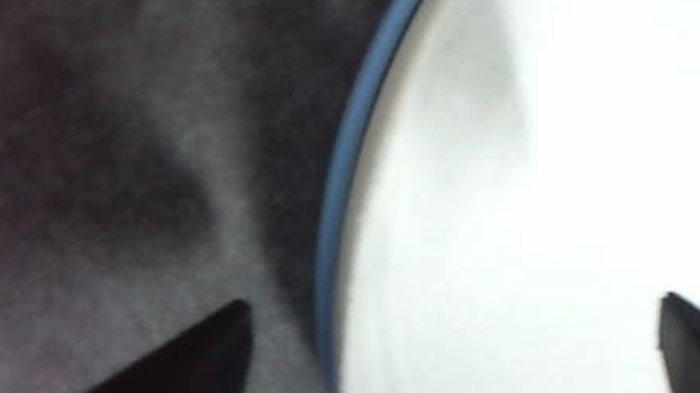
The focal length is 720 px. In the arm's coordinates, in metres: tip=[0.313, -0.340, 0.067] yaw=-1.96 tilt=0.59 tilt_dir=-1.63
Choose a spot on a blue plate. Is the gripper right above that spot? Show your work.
Blue plate: pixel (353, 158)
Spot straight below the gripper: (392, 270)
Error right in the picture ≈ -0.009 m
Error up in the picture ≈ 0.024 m
Picture right, in the arm's axes = (cos(yaw), sin(yaw)) = (cos(-1.96), sin(-1.96)) = (-0.379, -0.925)
Picture up, in the arm's axes = (-sin(yaw), cos(yaw)) = (0.925, -0.379)
Move = error right × picture right + error up × picture up = -0.009 × (-0.379, -0.925) + 0.024 × (0.925, -0.379) = (0.026, -0.001) m
New position = tip + move = (0.313, -0.340) + (0.026, -0.001) = (0.339, -0.341) m
Distance to move = √(0.026² + (-0.001)²) = 0.026 m
Lined up (within 0.02 m)? 0.026 ≥ 0.02, so no
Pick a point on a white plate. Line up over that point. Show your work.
White plate: pixel (654, 158)
Spot straight below the gripper: (392, 270)
Error right in the picture ≈ 0.077 m
Error up in the picture ≈ 0.014 m
Picture right, in the arm's axes = (cos(yaw), sin(yaw)) = (cos(-1.96), sin(-1.96)) = (-0.379, -0.925)
Picture up, in the arm's axes = (-sin(yaw), cos(yaw)) = (0.925, -0.379)
Move = error right × picture right + error up × picture up = 0.077 × (-0.379, -0.925) + 0.014 × (0.925, -0.379) = (-0.016, -0.077) m
New position = tip + move = (0.313, -0.340) + (-0.016, -0.077) = (0.297, -0.417) m
Distance to move = √((-0.016)² + (-0.077)²) = 0.079 m
Lined up to begin with (within 0.02 m)? 0.079 ≥ 0.02, so no
